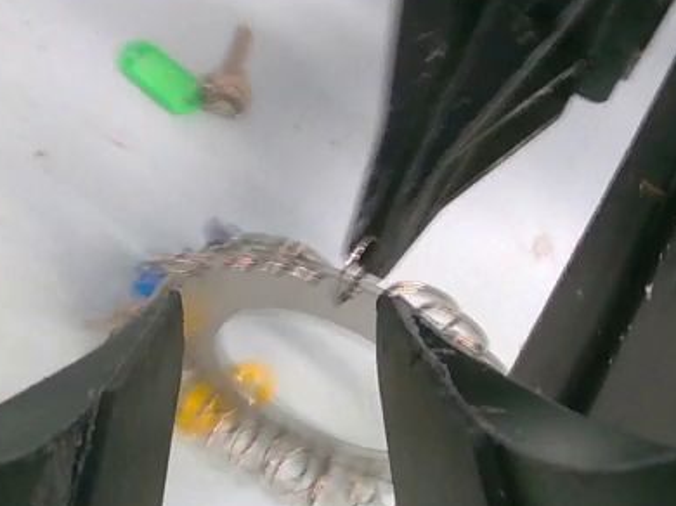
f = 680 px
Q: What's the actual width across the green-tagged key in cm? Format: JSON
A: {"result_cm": 2.3}
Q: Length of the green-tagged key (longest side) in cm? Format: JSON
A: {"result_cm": 5.0}
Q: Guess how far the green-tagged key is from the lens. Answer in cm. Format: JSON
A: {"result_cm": 34.2}
